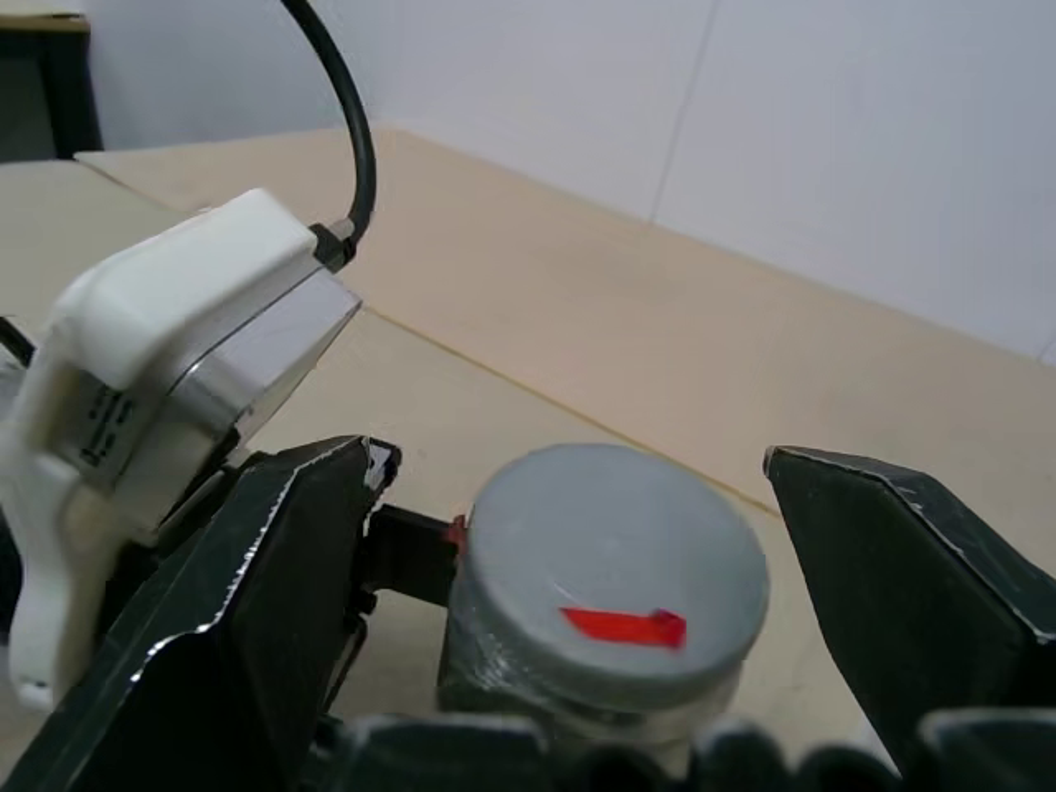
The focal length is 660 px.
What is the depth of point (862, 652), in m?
0.077
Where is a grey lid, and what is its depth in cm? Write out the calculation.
Pixel: (611, 553)
Edges: (469, 530), (760, 627)
Apparent size = √((760 − 469)² + (627 − 530)²) = 307 px
True size ≈ 5.0 cm
Distance = focal length × true size ÷ apparent size = 660 × 5.0 ÷ 307 = 10.7 cm
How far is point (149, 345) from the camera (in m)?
0.089
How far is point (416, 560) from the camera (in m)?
0.154
